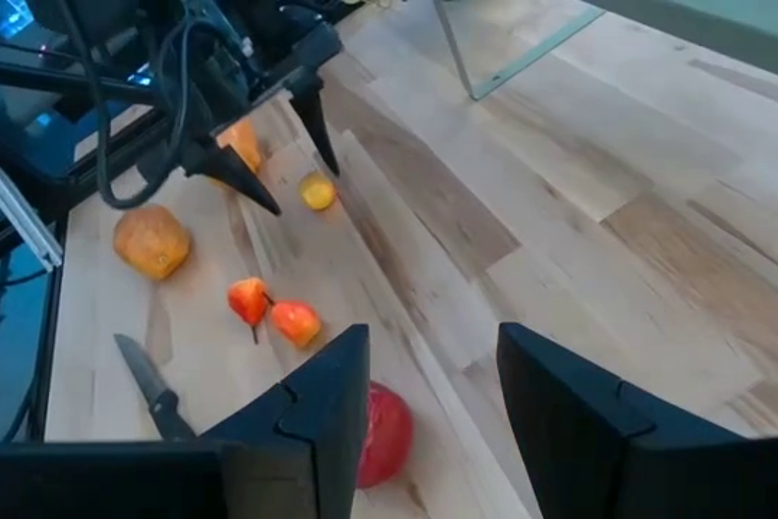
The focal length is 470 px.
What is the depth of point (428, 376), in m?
0.281
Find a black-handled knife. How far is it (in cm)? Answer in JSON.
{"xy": [162, 398], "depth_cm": 34.6}
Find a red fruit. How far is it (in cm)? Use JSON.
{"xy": [389, 437], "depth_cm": 23.0}
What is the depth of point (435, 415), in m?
0.266
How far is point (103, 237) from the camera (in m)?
0.540
